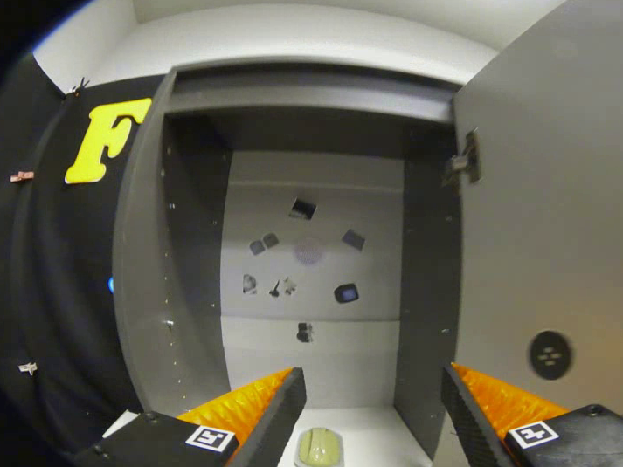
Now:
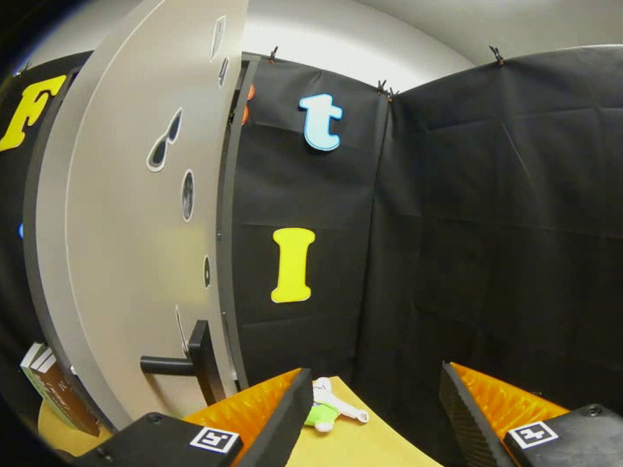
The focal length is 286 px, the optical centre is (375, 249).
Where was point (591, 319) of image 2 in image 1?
out of view
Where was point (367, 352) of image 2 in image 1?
hidden
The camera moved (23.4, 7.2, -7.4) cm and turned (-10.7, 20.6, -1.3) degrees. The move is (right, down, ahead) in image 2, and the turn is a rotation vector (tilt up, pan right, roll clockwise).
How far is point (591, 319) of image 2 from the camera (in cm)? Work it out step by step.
Match in image 1: out of view, so can't triangulate
Estimated depth ~ 49.1 cm
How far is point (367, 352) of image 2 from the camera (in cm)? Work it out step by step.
Match in image 1: hidden, so can't triangulate
Estimated depth ~ 105.7 cm
